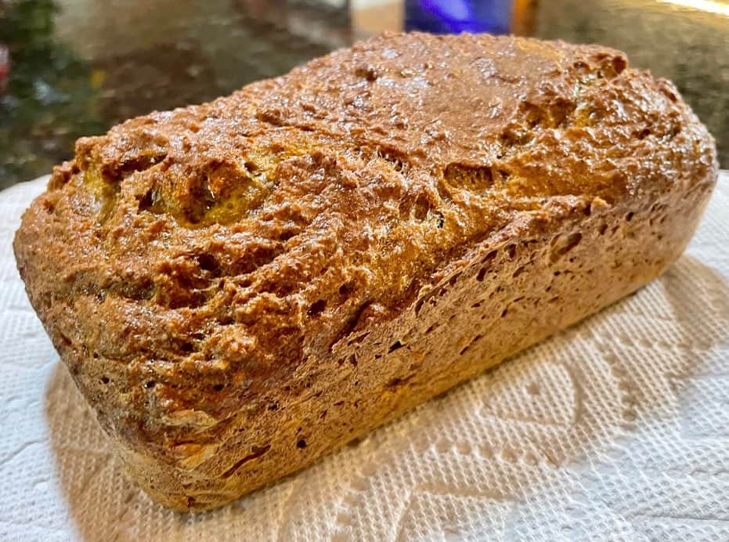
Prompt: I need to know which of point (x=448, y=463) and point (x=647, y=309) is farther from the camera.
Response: point (x=647, y=309)

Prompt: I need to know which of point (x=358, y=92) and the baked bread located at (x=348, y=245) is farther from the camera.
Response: point (x=358, y=92)

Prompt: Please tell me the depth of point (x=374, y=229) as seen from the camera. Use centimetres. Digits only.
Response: 29.4

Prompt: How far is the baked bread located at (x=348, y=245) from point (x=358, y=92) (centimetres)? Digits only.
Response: 7.3

